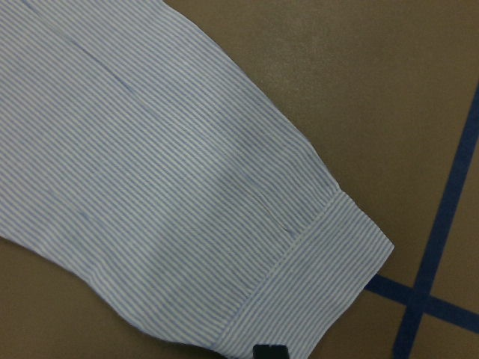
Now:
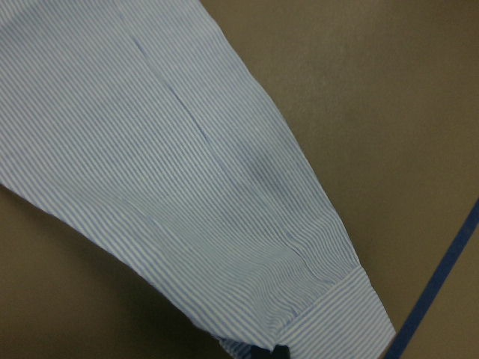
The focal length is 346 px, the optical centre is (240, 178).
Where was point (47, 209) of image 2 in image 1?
out of view
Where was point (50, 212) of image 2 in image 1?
out of view
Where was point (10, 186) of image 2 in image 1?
out of view
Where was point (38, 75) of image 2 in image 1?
out of view
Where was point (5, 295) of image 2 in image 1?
out of view
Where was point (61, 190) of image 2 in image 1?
out of view
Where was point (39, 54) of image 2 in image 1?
out of view
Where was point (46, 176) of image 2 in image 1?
out of view
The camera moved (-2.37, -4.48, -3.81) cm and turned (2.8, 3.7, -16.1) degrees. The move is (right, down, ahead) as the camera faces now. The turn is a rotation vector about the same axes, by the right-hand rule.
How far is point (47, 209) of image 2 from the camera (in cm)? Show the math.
Match in image 1: out of view, so can't triangulate
Depth by eye ≈ 19.1 cm
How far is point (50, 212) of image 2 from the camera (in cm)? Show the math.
Match in image 1: out of view, so can't triangulate
Depth by eye ≈ 19.1 cm
